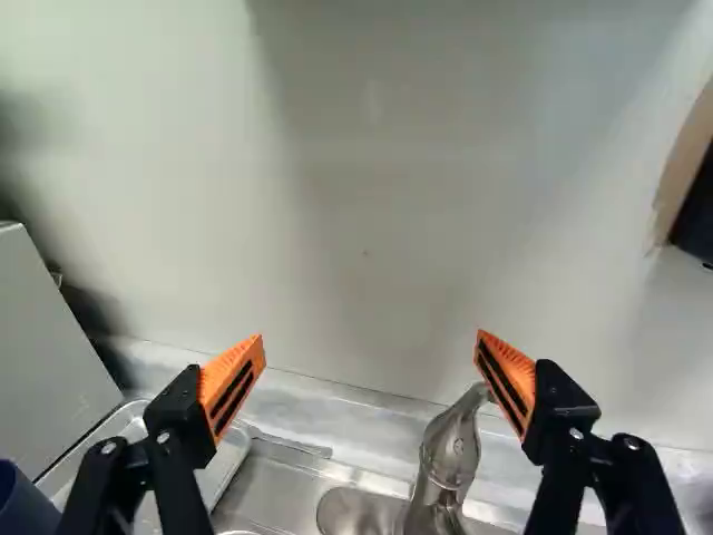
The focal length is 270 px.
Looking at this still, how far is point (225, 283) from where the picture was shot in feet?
1.126

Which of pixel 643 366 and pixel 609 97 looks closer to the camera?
pixel 609 97

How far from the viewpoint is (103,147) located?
293 millimetres

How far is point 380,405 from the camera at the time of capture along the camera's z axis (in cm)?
35.4

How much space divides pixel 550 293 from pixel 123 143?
46.7cm

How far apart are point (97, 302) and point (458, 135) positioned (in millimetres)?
583

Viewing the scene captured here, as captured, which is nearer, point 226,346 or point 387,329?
point 387,329

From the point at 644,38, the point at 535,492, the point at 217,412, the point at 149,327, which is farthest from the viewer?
the point at 149,327

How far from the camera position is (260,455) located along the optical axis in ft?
1.245

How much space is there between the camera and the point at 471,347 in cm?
29.8

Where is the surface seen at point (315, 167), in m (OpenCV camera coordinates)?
(-0.047, -0.102, 0.247)

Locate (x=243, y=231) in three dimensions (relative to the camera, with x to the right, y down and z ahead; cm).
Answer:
(-13.8, -5.2, 29.9)

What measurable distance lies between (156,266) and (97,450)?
33.1 cm

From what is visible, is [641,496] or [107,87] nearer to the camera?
[641,496]

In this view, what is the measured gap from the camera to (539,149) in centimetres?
20.0

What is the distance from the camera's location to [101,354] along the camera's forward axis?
456 millimetres

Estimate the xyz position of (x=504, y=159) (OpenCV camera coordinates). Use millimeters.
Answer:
(108, -93, 209)

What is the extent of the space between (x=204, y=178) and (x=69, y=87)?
0.175 m

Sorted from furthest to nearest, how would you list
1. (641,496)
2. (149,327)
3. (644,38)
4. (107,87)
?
(149,327), (107,87), (644,38), (641,496)

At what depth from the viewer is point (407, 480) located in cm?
35.7

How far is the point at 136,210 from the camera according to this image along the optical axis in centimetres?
32.2

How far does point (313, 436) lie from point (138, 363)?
0.313 m

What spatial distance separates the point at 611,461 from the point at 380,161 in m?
0.231
